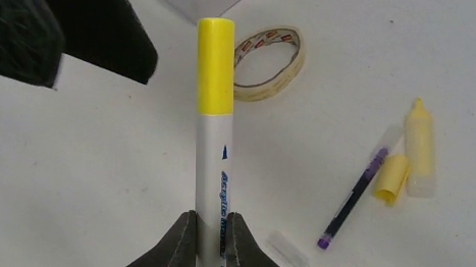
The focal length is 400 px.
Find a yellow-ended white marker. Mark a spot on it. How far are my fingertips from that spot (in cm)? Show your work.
Where the fingertips would meet: pixel (212, 222), depth ≈ 14.9 cm
Yellow-ended white marker: pixel (214, 32), depth ≈ 12.4 cm
Ahead = object depth − fingertip depth = 12.4 − 14.9 = -2.5 cm
Right of the fingertips ≈ 0.2 cm
Down from the fingertips ≈ -6.2 cm
Distance = √(ahead² + right² + down²) = √((-2.5)² + 0.2² + (-6.2)²) = 6.7 cm
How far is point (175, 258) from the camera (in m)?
0.098
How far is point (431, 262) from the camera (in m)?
0.330
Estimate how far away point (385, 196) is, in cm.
35.5
